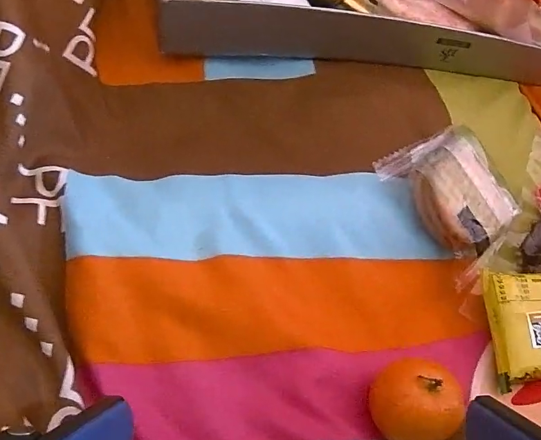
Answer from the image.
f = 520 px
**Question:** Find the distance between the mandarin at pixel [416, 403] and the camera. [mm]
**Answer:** Seen from the camera, the mandarin at pixel [416, 403] lies at a depth of 168 mm.

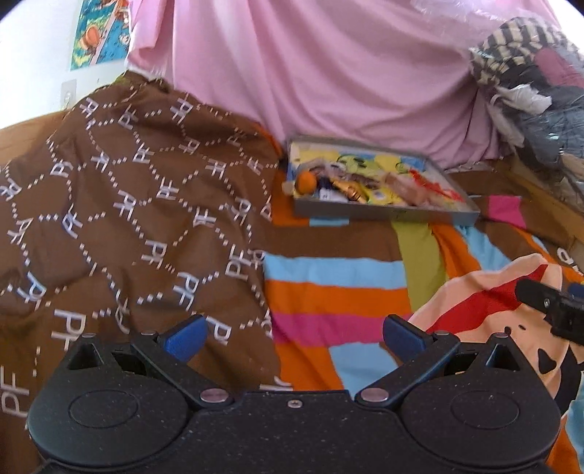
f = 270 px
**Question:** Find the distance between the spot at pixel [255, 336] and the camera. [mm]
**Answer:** Seen from the camera, the spot at pixel [255, 336] lies at a depth of 239 mm.

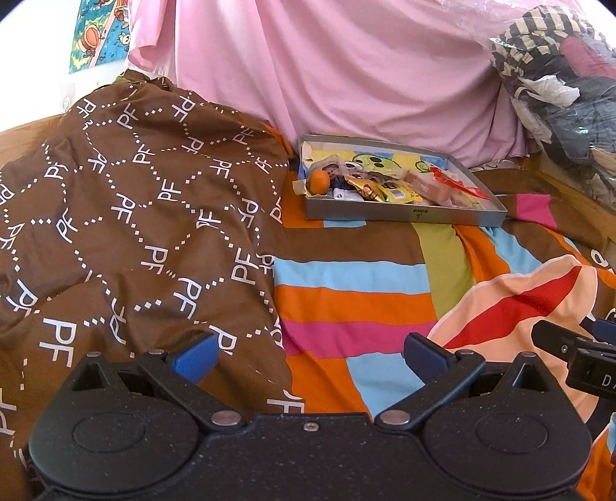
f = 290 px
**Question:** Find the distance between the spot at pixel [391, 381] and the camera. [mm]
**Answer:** Seen from the camera, the spot at pixel [391, 381] lies at a depth of 238 mm.

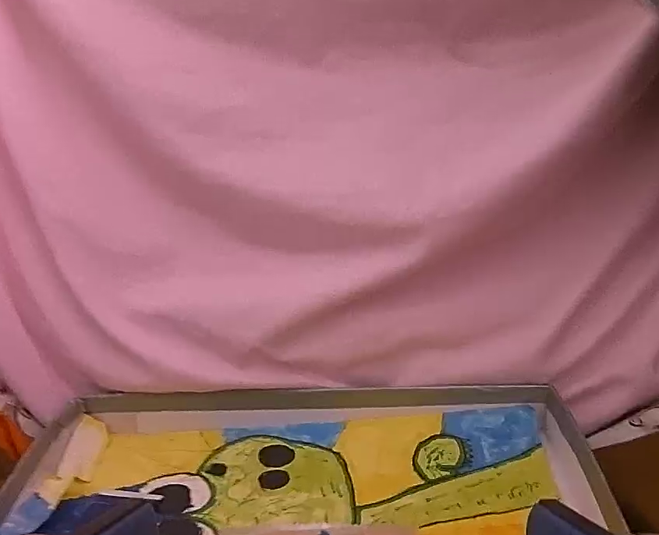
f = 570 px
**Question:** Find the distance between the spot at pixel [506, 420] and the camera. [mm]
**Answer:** Seen from the camera, the spot at pixel [506, 420] lies at a depth of 369 mm.

